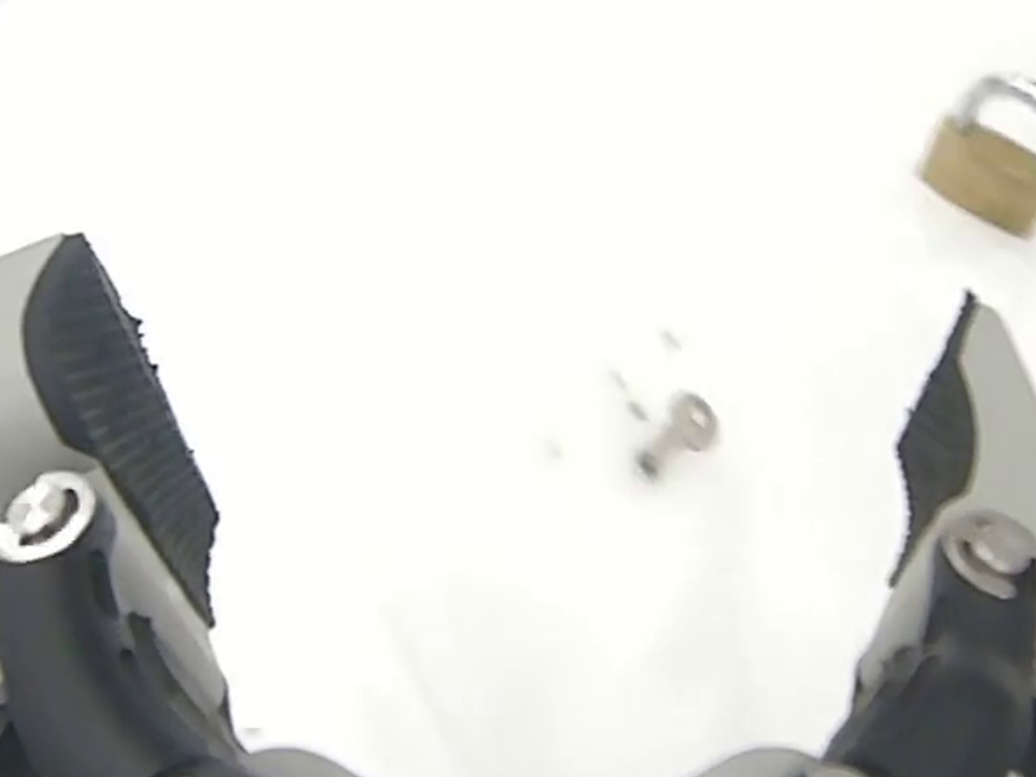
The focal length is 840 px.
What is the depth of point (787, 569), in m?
0.25
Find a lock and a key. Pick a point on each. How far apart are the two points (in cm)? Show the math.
Lock: at (1000, 160), depth ≈ 28.4 cm
Key: at (679, 432), depth ≈ 27.9 cm
Difference in the image plane ≈ 14.4 cm
Depth difference = 28.4 - 27.9 = 0.5 cm
Total distance = sqrt(difference in the image plane^2 + depth difference^2) = sqrt(14.4^2 + 0.5^2) = 14.4 cm
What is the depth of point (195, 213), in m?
0.36
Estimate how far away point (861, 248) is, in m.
0.30
